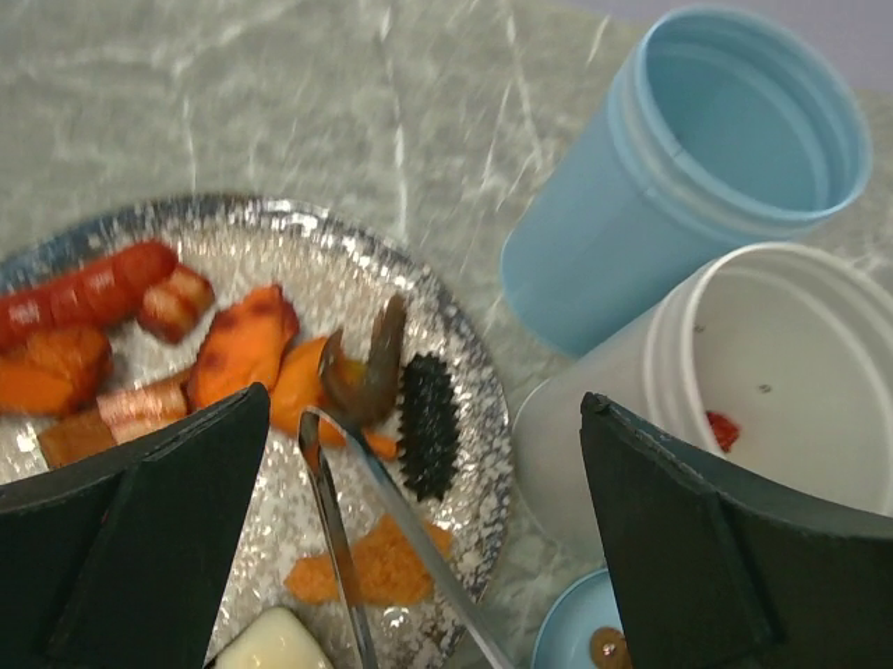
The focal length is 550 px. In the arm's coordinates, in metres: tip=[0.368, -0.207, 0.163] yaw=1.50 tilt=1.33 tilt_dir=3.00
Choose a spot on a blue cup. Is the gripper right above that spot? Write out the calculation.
Blue cup: pixel (727, 142)
Going straight down, the gripper lands at: (356, 484)
Error right in the picture ≈ 0.160 m
Error up in the picture ≈ 0.161 m
Picture right, in the arm's axes = (cos(yaw), sin(yaw)) = (cos(1.50), sin(1.50)) = (0.071, 0.997)
Picture up, in the arm's axes = (-sin(yaw), cos(yaw)) = (-0.997, 0.071)
Move = error right × picture right + error up × picture up = 0.160 × (0.071, 0.997) + 0.161 × (-0.997, 0.071) = (-0.149, 0.171) m
Goal = tip + move = (0.368, -0.207) + (-0.149, 0.171) = (0.219, -0.036) m
Distance to move = √((-0.149)² + 0.171²) = 0.227 m
Lined up (within 0.02 m)? 0.227 ≥ 0.02, so no
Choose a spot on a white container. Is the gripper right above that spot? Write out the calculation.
White container: pixel (773, 340)
Going straight down, the gripper lands at: (356, 484)
Error right in the picture ≈ 0.159 m
Error up in the picture ≈ 0.051 m
Picture right, in the arm's axes = (cos(yaw), sin(yaw)) = (cos(1.50), sin(1.50)) = (0.071, 0.997)
Picture up, in the arm's axes = (-sin(yaw), cos(yaw)) = (-0.997, 0.071)
Move = error right × picture right + error up × picture up = 0.159 × (0.071, 0.997) + 0.051 × (-0.997, 0.071) = (-0.040, 0.162) m
Goal = tip + move = (0.368, -0.207) + (-0.040, 0.162) = (0.328, -0.045) m
Distance to move = √((-0.040)² + 0.162²) = 0.167 m
Lined up (within 0.02 m)? 0.167 ≥ 0.02, so no
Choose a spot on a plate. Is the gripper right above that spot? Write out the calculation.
Plate: pixel (336, 271)
Going straight down, the gripper lands at: (356, 484)
Error right in the picture ≈ -0.021 m
Error up in the picture ≈ 0.113 m
Picture right, in the arm's axes = (cos(yaw), sin(yaw)) = (cos(1.50), sin(1.50)) = (0.071, 0.997)
Picture up, in the arm's axes = (-sin(yaw), cos(yaw)) = (-0.997, 0.071)
Move = error right × picture right + error up × picture up = -0.021 × (0.071, 0.997) + 0.113 × (-0.997, 0.071) = (-0.114, -0.013) m
Goal = tip + move = (0.368, -0.207) + (-0.114, -0.013) = (0.254, -0.220) m
Distance to move = √((-0.114)² + (-0.013)²) = 0.115 m
Lined up (within 0.02 m)? 0.115 ≥ 0.02, so no
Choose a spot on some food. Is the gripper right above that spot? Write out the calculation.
Food: pixel (249, 335)
Going straight down, the gripper lands at: (356, 484)
Error right in the picture ≈ -0.058 m
Error up in the picture ≈ 0.060 m
Picture right, in the arm's axes = (cos(yaw), sin(yaw)) = (cos(1.50), sin(1.50)) = (0.071, 0.997)
Picture up, in the arm's axes = (-sin(yaw), cos(yaw)) = (-0.997, 0.071)
Move = error right × picture right + error up × picture up = -0.058 × (0.071, 0.997) + 0.060 × (-0.997, 0.071) = (-0.064, -0.054) m
Goal = tip + move = (0.368, -0.207) + (-0.064, -0.054) = (0.304, -0.261) m
Distance to move = √((-0.064)² + (-0.054)²) = 0.084 m
Lined up (within 0.02 m)? 0.084 ≥ 0.02, so no
